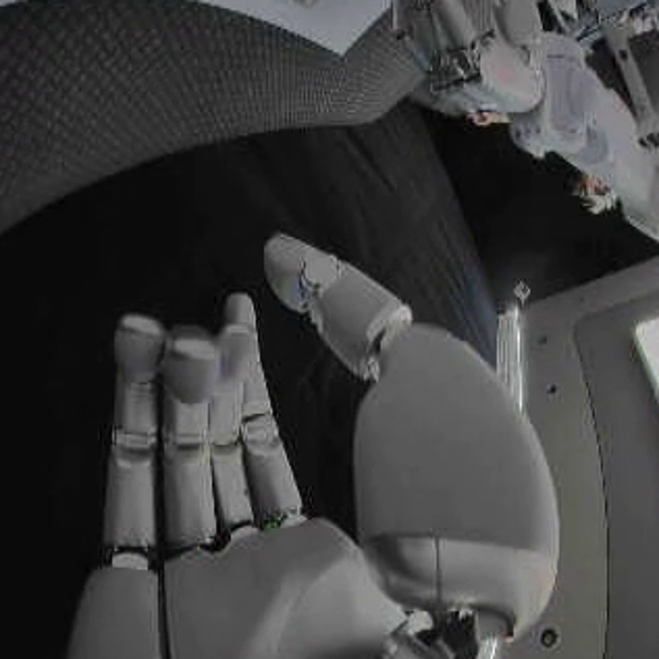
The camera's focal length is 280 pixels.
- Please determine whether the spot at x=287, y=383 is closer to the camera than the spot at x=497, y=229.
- yes
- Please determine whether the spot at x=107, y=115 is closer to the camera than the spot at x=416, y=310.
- yes
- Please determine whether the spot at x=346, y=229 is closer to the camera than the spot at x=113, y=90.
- no
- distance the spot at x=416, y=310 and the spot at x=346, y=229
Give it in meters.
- Looks like 0.540 metres.
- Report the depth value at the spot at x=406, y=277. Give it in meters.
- The camera is 1.380 metres from the spot at x=406, y=277.
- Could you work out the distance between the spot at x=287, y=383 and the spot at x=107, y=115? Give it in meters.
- Straight line: 0.613 metres.
